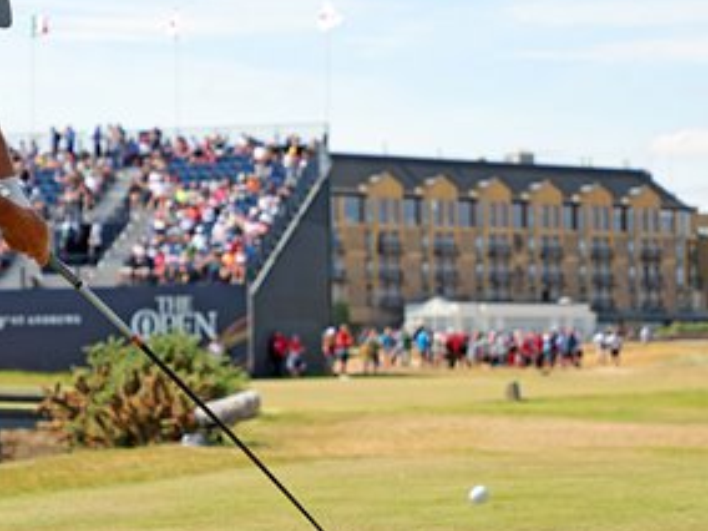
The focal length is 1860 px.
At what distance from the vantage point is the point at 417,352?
78.2 meters

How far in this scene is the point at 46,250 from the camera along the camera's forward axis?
6507mm

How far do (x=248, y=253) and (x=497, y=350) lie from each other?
19708mm

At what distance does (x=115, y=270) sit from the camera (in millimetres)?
57319

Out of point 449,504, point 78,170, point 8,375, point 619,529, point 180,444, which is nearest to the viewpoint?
point 619,529

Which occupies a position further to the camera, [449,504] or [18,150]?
[18,150]

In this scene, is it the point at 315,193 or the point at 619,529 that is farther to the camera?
the point at 315,193

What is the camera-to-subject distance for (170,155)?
208 feet

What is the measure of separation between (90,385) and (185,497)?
10313mm

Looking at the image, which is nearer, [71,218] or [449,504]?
[449,504]

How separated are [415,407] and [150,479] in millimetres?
18265

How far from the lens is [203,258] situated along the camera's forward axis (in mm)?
57503

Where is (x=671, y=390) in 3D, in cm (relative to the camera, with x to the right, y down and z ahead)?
(724, 284, 4267)

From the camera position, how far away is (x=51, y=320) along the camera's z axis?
5462 cm

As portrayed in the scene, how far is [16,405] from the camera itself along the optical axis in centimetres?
3099

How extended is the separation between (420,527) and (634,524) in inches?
45.3

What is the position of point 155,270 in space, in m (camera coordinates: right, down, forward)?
(-6.02, 0.15, 56.38)

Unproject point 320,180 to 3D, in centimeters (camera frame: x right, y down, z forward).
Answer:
(-109, -273, 5995)

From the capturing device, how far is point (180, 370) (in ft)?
83.8

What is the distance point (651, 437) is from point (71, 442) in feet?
23.4

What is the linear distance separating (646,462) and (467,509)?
5.39 metres

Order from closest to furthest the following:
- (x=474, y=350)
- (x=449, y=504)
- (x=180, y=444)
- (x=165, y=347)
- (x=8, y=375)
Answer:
(x=449, y=504) < (x=180, y=444) < (x=165, y=347) < (x=8, y=375) < (x=474, y=350)

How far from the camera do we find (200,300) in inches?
2109
